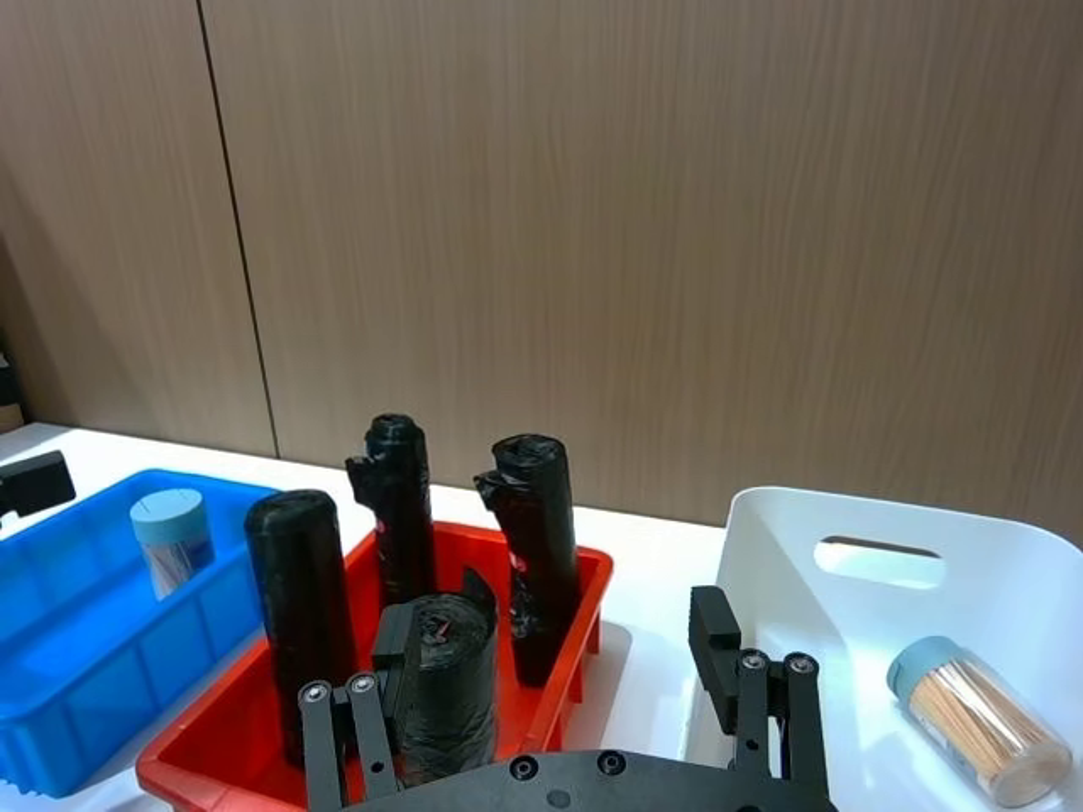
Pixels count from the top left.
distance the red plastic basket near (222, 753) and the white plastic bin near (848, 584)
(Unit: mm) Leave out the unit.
394
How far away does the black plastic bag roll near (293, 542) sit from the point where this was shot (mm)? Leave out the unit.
326
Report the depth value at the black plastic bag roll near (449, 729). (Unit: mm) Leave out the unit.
242
